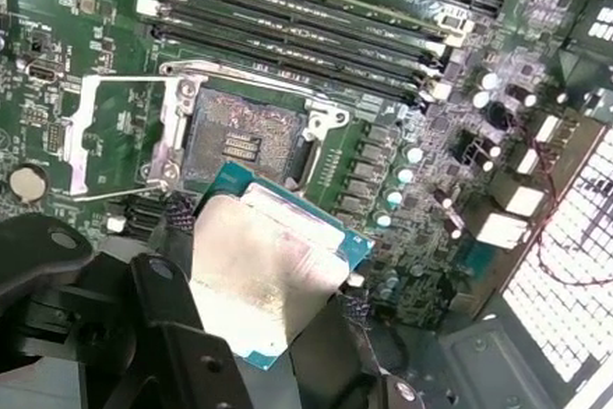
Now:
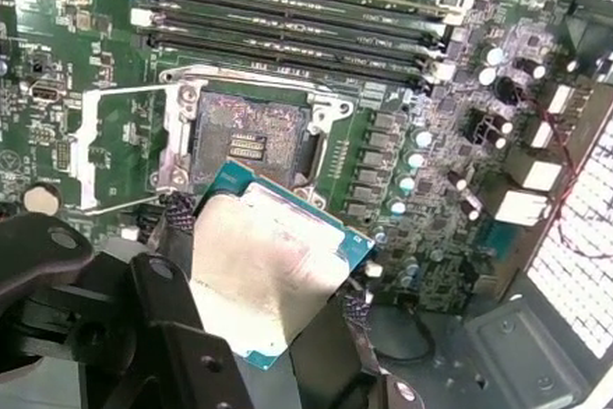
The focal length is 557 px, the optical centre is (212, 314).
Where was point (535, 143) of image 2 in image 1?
[520, 168]
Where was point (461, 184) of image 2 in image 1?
[446, 203]
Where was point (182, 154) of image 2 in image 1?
[175, 148]
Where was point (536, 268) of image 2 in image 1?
[512, 290]
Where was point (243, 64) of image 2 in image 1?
[244, 64]
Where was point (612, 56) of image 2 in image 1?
[600, 92]
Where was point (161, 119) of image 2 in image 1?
[157, 111]
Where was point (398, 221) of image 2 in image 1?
[383, 233]
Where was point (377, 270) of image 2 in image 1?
[359, 280]
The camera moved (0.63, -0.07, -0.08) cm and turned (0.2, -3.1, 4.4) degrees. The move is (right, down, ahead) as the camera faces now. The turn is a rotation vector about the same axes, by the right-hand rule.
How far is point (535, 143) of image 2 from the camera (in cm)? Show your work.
In image 1: (520, 168)
Lens distortion: small
With the camera's turn undone = (520, 168) rotated by (-0.2, 3.1, -4.4) degrees = (548, 140)
Shift in x = 548 − 535 = 13 px
Pixels from centre = 548 − 212 = 336 px
Depth = (focal length × move right − pixels from centre × move ahead) / shift = (557 × 0.63 − 336 × (-0.08)) / 13 = (350.91 − (-26.88)) / 13 = 377.79 / 13 = 29.1 cm
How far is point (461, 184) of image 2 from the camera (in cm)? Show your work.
In image 1: (446, 203)
Lens distortion: small
With the camera's turn undone = (446, 203) rotated by (-0.2, 3.1, -4.4) degrees = (473, 183)
Shift in x = 473 − 461 = 12 px
Pixels from centre = 473 − 212 = 261 px
Depth = (focal length × move right − pixels from centre × move ahead) / shift = (557 × 0.63 − 261 × (-0.08)) / 12 = (350.91 − (-20.88)) / 12 = 371.79 / 12 = 31.0 cm
